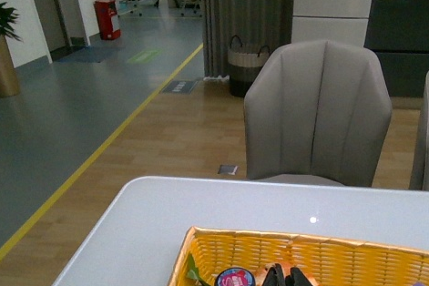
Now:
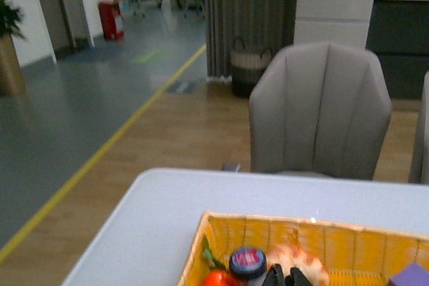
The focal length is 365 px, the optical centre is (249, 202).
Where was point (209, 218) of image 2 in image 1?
[196, 233]
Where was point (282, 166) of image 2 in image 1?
[279, 169]
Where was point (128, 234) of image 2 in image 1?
[112, 248]
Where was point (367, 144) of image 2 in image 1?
[366, 146]
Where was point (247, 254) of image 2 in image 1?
[234, 277]
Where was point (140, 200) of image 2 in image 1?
[126, 211]
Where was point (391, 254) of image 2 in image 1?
[392, 271]
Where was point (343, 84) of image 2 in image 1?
[341, 84]
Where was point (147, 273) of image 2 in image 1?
out of view
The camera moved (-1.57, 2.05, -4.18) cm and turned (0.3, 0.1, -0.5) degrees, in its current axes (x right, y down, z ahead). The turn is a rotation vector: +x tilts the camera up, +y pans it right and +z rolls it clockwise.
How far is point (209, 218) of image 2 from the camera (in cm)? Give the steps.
Match in image 1: (196, 233)
Lens distortion: small
With the camera's turn undone = (196, 233) rotated by (-0.3, -0.1, 0.5) degrees = (195, 234)
Shift in y = 234 − 218 = 16 px
Pixels from centre = 234 − 202 = 32 px
Depth = (focal length × move down − pixels from centre × move ahead) / shift = (365 × 2.05 − 32 × (-4.18)) / 16 = (748.25 − (-133.76)) / 16 = 882.01 / 16 = 55.1 cm
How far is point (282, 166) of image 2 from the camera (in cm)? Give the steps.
Match in image 1: (279, 169)
Lens distortion: small
With the camera's turn undone = (279, 169) rotated by (-0.3, -0.1, 0.5) degrees = (279, 171)
Shift in y = 171 − 166 = 5 px, too small to triangulate
Depth ≈ 113.8 cm
